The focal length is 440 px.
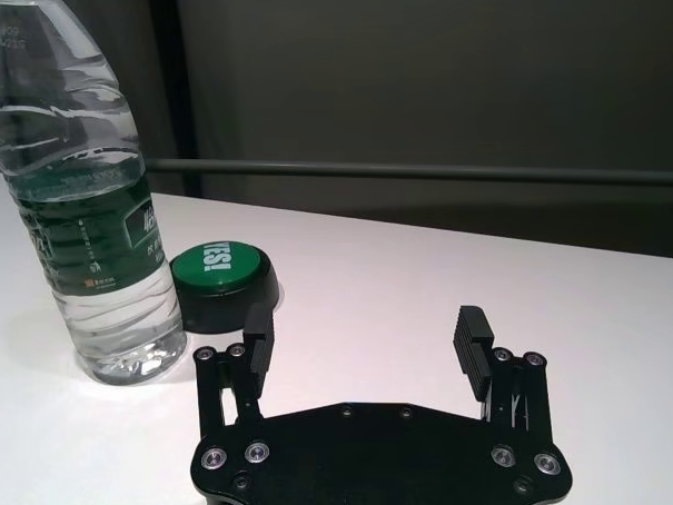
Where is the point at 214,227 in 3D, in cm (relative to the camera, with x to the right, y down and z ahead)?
(-13.1, -2.7, 47.1)

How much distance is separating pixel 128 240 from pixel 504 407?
0.644 ft

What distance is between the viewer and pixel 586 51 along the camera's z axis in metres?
0.716

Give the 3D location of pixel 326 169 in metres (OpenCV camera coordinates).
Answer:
(-0.018, -0.147, 0.786)

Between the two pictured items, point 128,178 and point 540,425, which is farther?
point 128,178

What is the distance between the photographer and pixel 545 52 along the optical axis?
2.397 feet

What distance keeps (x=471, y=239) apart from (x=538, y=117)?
0.472 m

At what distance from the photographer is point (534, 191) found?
2.762ft

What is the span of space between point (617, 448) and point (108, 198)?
295 mm

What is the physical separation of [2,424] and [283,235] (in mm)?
273

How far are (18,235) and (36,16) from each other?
353mm

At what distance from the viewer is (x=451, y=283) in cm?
37.1

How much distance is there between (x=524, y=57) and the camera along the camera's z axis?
74.2cm

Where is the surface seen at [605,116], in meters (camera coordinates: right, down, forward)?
(0.465, -0.235, 0.757)

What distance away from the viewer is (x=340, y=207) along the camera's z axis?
3.146 ft

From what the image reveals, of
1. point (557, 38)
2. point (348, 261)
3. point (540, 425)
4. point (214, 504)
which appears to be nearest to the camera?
point (214, 504)

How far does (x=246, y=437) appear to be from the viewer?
106mm

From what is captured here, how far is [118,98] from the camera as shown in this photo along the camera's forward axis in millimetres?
213

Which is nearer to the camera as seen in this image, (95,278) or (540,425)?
(540,425)

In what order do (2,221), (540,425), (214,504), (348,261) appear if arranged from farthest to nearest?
1. (2,221)
2. (348,261)
3. (540,425)
4. (214,504)

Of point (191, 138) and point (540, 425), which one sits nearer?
point (540, 425)

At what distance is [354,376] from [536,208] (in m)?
0.715

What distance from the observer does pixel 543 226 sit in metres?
0.876
